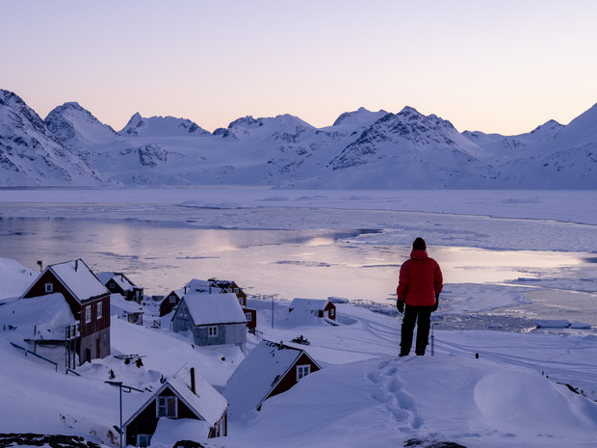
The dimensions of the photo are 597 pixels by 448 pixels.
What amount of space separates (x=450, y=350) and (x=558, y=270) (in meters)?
30.5

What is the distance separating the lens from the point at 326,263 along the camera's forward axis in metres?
65.3

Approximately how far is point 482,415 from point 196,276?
4565cm

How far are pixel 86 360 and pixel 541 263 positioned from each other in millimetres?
48432

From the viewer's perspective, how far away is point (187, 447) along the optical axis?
35.4 feet

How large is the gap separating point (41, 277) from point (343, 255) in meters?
45.2

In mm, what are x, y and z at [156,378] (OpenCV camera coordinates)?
(-5891, 6393, 27885)

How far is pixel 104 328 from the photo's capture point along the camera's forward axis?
30.1m

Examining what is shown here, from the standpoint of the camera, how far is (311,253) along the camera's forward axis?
72.8 metres

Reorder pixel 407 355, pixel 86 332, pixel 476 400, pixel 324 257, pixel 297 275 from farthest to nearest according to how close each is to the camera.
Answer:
pixel 324 257 > pixel 297 275 > pixel 86 332 > pixel 407 355 > pixel 476 400

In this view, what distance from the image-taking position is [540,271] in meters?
59.4

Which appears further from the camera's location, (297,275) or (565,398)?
(297,275)

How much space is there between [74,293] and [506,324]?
2461 centimetres

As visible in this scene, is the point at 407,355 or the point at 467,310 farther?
the point at 467,310

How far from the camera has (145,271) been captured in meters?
58.6

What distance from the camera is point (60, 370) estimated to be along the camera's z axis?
2565 centimetres

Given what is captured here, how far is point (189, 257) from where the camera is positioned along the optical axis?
222ft

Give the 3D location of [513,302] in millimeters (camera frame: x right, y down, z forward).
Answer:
(14378, 5220, 45659)

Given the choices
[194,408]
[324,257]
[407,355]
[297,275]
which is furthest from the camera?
[324,257]

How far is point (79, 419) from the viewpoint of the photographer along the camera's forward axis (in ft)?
64.0

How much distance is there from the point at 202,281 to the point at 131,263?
67.9 ft

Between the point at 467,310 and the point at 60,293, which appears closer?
the point at 60,293

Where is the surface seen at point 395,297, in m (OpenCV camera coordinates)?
(6.71, 5.08, 47.15)
